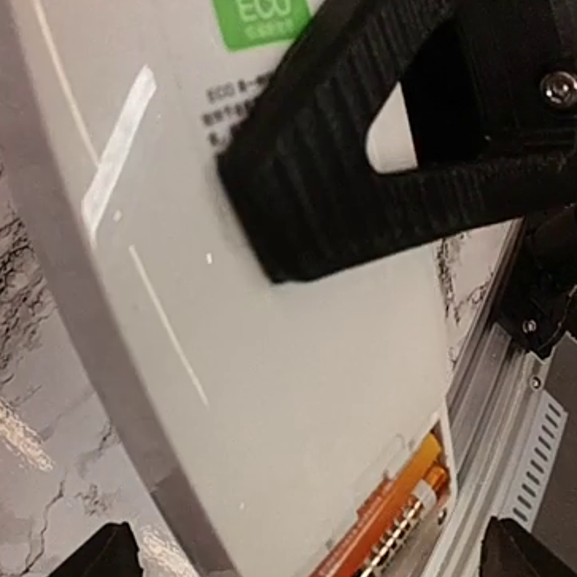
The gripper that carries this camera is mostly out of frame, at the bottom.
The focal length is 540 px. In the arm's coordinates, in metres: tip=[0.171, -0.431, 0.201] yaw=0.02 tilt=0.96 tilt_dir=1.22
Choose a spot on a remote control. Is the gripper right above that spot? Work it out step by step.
Remote control: at (263, 407)
Spot straight below the gripper: (309, 554)
Gap right in the picture ~ -0.027 m
Gap up in the picture ~ 0.019 m
Picture right, in the arm's axes = (cos(yaw), sin(yaw)) = (cos(0.02), sin(0.02)) = (1.000, 0.020)
Picture up, in the arm's axes = (-sin(yaw), cos(yaw)) = (-0.020, 1.000)
Move = gap right * picture right + gap up * picture up = -0.027 * (1.000, 0.020) + 0.019 * (-0.020, 1.000) = (-0.027, 0.018) m
New position = tip + move = (0.171, -0.431) + (-0.027, 0.018) = (0.144, -0.413) m
Distance to move = sqrt((-0.027)**2 + 0.018**2) = 0.032 m
Lined up (within 0.02 m)? 0.032 >= 0.02, so no
